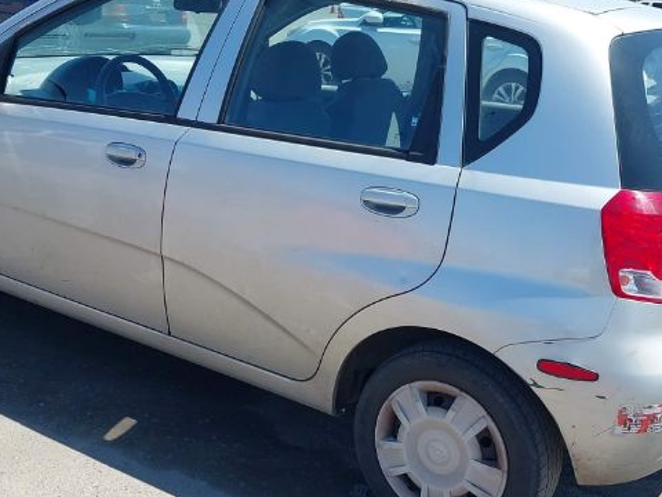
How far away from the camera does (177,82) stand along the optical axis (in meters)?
3.63

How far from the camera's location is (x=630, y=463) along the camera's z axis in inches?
112

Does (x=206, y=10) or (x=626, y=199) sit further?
(x=206, y=10)

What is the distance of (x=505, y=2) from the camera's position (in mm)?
3016

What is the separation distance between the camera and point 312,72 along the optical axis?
342 cm

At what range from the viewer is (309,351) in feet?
10.7

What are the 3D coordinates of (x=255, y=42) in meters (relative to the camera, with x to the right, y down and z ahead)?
(-0.28, -0.76, 3.45)

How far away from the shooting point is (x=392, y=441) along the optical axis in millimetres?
3163

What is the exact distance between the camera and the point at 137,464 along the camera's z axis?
3.46m

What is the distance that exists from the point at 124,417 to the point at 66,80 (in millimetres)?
1450

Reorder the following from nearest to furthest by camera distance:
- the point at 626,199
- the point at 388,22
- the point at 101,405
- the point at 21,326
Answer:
the point at 626,199 → the point at 388,22 → the point at 101,405 → the point at 21,326

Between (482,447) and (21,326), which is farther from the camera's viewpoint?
(21,326)

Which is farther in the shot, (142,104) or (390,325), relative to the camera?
(142,104)

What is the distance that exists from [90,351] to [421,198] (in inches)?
85.3

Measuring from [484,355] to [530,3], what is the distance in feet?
3.76

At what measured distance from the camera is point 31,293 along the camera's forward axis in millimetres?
4135

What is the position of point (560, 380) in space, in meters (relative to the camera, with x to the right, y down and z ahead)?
(0.69, 0.39, 2.74)

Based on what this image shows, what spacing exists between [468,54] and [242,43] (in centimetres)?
91

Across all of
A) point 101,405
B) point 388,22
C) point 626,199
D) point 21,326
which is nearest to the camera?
point 626,199

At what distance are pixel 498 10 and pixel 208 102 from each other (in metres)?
1.13

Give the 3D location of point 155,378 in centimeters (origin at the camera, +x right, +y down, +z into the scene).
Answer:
(-80, 59, 419)

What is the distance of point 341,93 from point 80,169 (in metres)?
1.14

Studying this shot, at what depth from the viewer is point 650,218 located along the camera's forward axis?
2661mm
